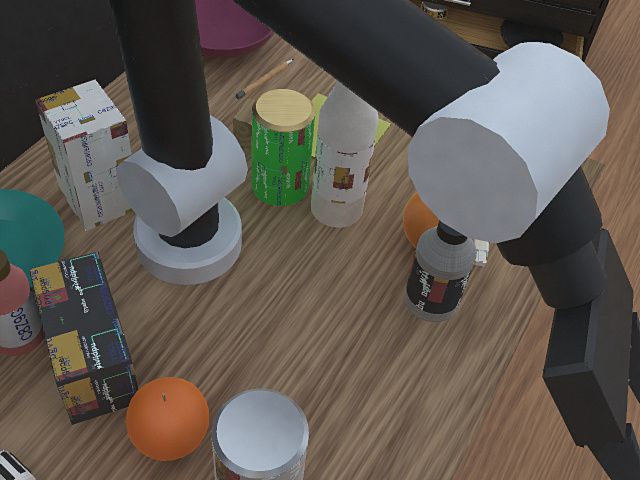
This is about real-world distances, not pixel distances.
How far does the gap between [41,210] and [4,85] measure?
298 millimetres

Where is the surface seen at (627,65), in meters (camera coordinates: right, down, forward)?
(1.011, -0.574, 2.559)

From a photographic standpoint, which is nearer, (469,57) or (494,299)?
(469,57)

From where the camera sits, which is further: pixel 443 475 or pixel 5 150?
pixel 5 150

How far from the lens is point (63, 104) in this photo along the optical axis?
773 mm

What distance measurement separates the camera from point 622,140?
232.0cm

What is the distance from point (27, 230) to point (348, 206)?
34.4 cm

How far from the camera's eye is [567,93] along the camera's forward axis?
444 millimetres

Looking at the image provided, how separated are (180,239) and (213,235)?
0.037 m

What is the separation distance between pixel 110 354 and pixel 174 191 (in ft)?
0.505

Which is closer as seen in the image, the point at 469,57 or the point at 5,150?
the point at 469,57

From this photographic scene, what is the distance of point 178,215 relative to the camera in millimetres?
709

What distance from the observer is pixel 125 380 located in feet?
2.224

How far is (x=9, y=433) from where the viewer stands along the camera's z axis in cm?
68.9

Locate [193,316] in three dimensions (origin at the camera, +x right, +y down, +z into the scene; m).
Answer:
(-0.127, 0.077, 0.781)

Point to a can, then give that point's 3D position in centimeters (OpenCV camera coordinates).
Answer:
(282, 146), at (-3.9, -9.7, 80.6)

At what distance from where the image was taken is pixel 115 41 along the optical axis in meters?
1.214

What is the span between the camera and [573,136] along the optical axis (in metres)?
0.440
